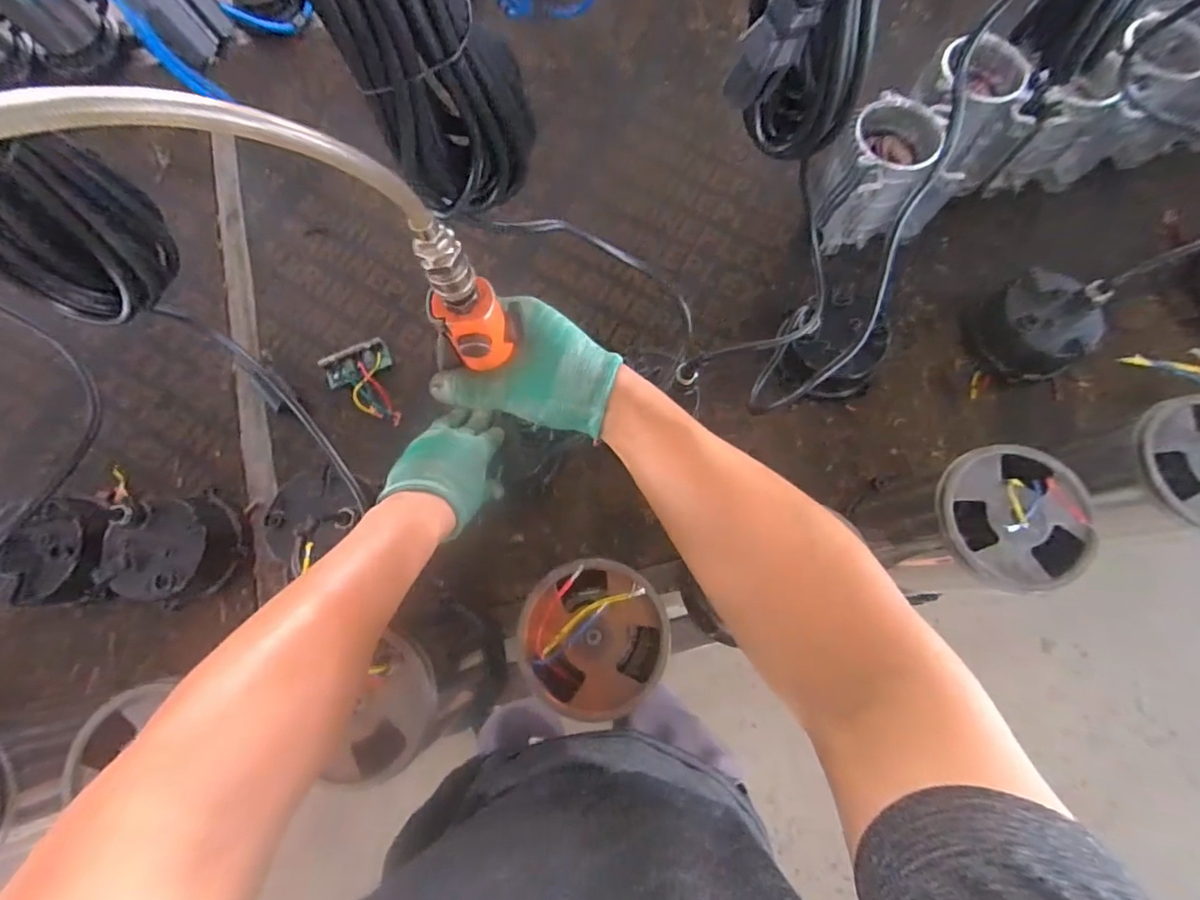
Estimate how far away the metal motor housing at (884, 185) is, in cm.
63.1
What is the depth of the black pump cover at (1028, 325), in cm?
63.9
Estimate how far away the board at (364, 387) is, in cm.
66.3
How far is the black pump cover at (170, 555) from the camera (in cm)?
59.2
